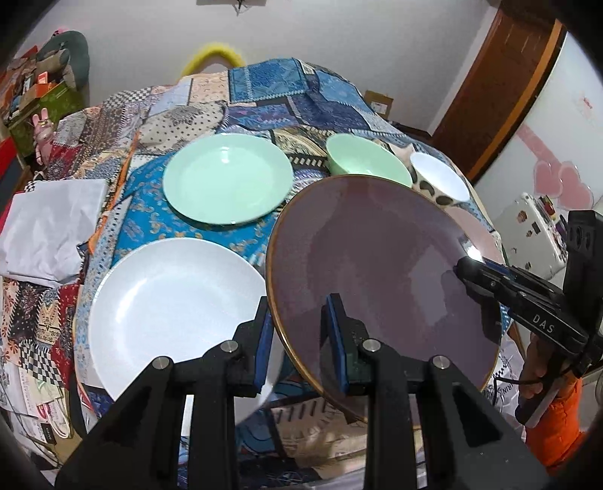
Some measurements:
I'm checking: the spot at (130, 223) further than 100 millimeters from the camera? (Y/N)
Answer: Y
Along the viewing direction, how far away is the spot at (153, 219) (millimeters)? Just the number.
Answer: 235
Do you think the spot at (187, 294) or the spot at (449, 100) is closer to the camera?
Answer: spot at (187, 294)
Please report how much more distance separates the camera from the spot at (391, 273) than from the spot at (281, 278). Give it in millimeters. Just the number.
Answer: 34
the depth at the spot at (121, 294) (millimeters)? Just the number.
Answer: 170
What's the length of the vector from the spot at (281, 278) to the spot at (449, 100) (millimeters)? Just the number.
Answer: 2508
